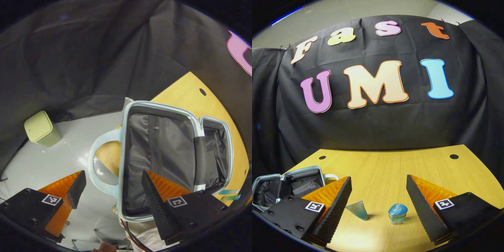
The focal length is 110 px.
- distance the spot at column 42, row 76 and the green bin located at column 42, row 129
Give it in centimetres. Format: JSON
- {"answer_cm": 36.1}
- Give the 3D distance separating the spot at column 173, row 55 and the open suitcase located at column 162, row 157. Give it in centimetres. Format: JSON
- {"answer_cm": 70.0}
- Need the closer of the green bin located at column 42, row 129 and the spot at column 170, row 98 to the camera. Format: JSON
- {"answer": "spot at column 170, row 98"}
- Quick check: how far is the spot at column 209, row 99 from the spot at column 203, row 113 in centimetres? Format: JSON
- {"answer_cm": 16.6}
